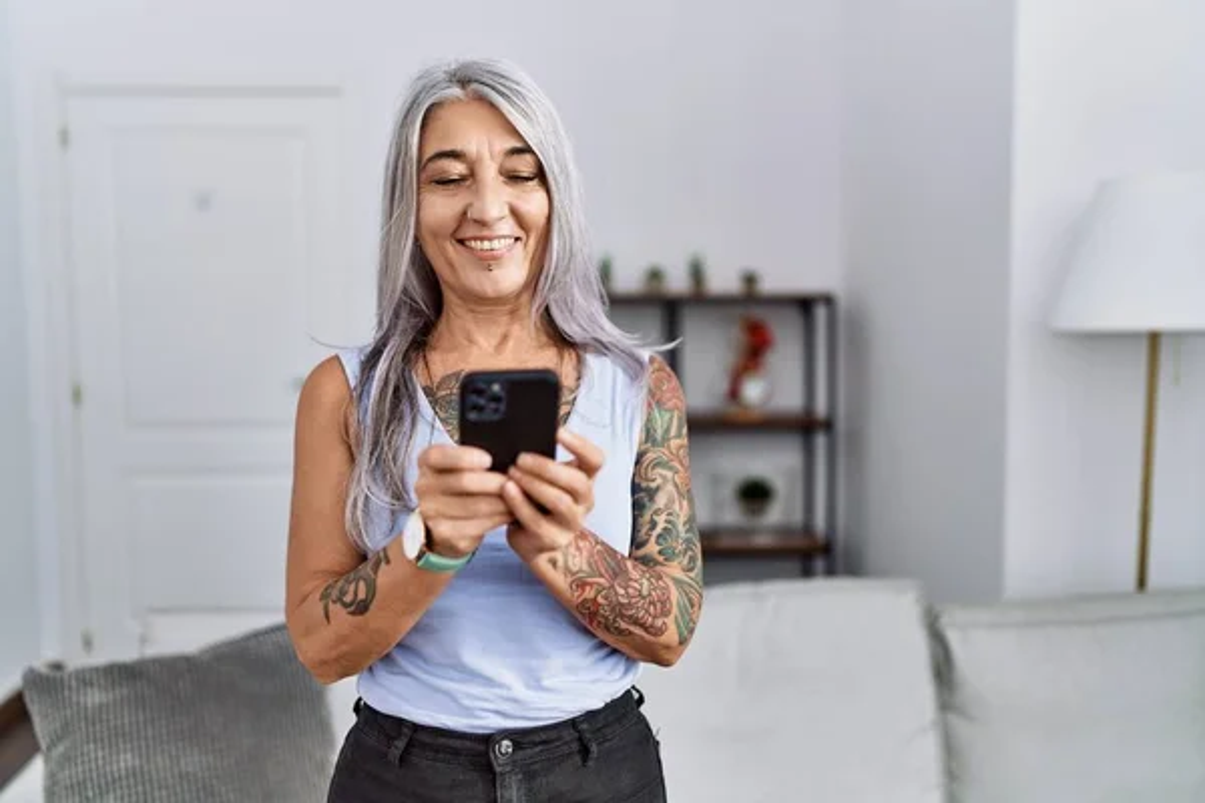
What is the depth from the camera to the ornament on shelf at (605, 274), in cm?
414.1
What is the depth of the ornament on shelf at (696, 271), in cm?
405.1
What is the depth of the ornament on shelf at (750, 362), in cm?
402.3
